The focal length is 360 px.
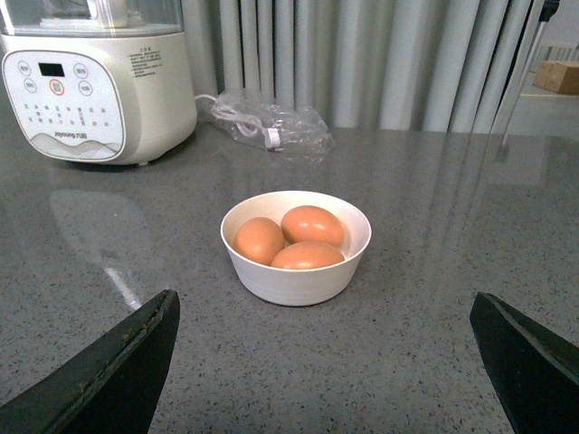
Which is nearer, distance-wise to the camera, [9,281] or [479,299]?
[479,299]

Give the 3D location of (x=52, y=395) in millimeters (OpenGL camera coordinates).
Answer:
(-41, -30, -62)

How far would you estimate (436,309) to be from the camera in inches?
10.77

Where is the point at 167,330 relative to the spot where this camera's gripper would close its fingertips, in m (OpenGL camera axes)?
(-0.040, -0.006, 0.007)

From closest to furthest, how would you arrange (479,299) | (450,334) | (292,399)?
(479,299) → (292,399) → (450,334)

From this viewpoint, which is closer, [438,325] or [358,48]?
[438,325]

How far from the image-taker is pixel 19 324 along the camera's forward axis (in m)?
0.257

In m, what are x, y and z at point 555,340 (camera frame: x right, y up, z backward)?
(0.058, -0.026, -0.078)

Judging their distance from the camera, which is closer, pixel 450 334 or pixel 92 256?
pixel 450 334

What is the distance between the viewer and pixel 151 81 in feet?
1.485

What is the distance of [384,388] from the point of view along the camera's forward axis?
0.711ft

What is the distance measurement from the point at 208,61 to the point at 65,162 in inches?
12.12

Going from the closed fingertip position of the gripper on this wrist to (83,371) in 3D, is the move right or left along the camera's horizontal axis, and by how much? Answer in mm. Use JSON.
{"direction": "left", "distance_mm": 47}

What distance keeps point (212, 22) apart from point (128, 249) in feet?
1.589

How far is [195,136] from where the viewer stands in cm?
62.5

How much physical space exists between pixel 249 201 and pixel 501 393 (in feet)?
0.837

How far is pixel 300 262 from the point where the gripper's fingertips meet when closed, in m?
0.152

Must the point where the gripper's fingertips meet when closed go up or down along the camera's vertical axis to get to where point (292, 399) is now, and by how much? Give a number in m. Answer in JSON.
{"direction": "down", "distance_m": 0.082}

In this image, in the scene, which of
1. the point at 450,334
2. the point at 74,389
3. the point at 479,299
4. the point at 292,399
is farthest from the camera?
the point at 450,334

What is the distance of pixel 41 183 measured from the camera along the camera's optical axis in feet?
1.494

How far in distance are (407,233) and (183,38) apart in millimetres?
419

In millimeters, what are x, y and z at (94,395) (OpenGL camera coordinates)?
(-35, -32, -65)

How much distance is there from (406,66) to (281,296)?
0.535 m

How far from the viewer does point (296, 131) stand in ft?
1.835

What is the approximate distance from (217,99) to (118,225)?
377 mm

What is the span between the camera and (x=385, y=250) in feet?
1.118

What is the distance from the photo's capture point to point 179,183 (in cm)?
46.3
